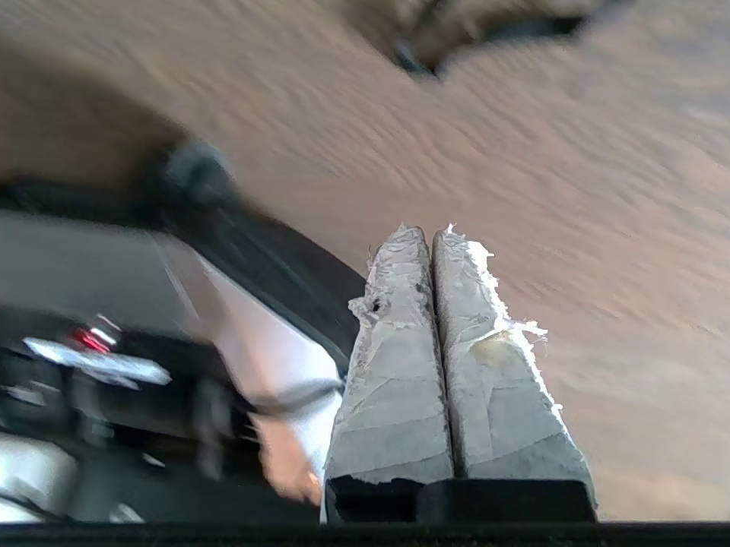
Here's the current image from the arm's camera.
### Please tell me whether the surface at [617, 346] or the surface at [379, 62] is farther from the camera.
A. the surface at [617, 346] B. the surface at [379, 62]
A

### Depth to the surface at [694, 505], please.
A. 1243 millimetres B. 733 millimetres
B

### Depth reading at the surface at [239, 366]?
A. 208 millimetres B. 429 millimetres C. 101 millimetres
B

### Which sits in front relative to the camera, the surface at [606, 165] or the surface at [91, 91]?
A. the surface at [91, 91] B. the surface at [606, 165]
B

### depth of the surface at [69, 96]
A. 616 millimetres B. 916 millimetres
A

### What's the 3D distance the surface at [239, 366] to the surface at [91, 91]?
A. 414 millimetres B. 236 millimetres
A

